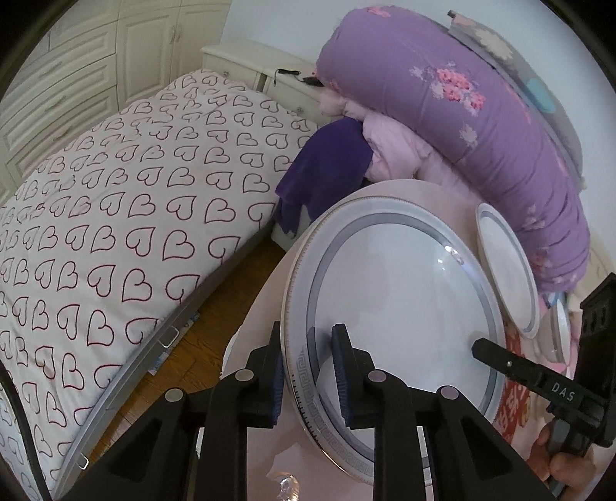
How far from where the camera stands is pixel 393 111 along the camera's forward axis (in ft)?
1.14

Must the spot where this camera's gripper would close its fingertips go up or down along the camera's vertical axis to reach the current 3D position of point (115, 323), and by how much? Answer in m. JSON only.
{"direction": "down", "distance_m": 0.079}

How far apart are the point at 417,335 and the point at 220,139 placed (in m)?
0.83

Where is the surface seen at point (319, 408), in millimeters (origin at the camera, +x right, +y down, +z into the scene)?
(5, 62, 95)

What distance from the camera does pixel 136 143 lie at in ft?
1.85

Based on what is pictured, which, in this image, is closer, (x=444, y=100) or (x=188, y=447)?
(x=188, y=447)

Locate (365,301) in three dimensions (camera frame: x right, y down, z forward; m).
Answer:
(0.034, 0.019, 0.138)

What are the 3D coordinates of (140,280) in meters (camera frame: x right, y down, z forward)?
(-0.373, 0.023, 0.443)

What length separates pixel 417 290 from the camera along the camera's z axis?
158mm

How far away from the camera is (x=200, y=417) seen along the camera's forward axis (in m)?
0.06

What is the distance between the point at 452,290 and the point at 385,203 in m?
0.09

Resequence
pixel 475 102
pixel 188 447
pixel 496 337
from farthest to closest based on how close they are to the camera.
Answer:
pixel 475 102 → pixel 496 337 → pixel 188 447

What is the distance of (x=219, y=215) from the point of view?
0.59 m

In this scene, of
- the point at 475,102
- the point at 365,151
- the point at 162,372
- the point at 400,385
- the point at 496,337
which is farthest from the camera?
the point at 162,372

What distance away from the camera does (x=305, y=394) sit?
0.09 metres

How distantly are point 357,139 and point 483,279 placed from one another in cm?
37.1

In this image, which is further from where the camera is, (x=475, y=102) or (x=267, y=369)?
(x=475, y=102)

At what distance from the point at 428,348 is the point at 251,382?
0.399 feet

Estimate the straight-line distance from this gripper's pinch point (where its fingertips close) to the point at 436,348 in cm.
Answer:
9.1

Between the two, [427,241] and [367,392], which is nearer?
[367,392]

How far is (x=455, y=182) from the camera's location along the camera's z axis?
41.8cm

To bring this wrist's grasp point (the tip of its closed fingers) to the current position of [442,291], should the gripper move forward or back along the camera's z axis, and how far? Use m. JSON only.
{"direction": "forward", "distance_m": 0.036}

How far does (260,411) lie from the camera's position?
6.4cm

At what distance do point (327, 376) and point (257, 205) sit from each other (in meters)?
0.61

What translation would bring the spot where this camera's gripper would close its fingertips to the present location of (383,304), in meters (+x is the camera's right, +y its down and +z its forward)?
(0.047, -0.014, 0.013)

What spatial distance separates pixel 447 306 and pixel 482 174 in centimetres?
34.4

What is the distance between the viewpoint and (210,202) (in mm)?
591
